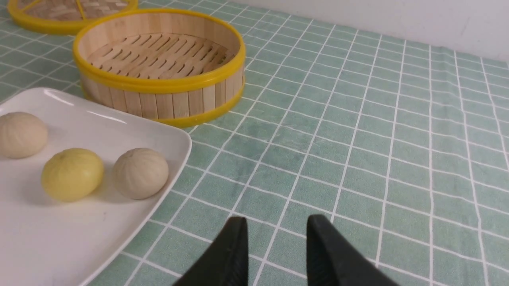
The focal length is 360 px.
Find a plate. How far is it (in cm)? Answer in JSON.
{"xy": [64, 238], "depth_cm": 31.5}
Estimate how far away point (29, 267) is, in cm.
29.3
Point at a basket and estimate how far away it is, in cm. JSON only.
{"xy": [160, 57], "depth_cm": 53.1}
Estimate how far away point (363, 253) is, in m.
0.335
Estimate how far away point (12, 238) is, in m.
0.310
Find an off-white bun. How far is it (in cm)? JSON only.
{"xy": [24, 129], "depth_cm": 36.6}
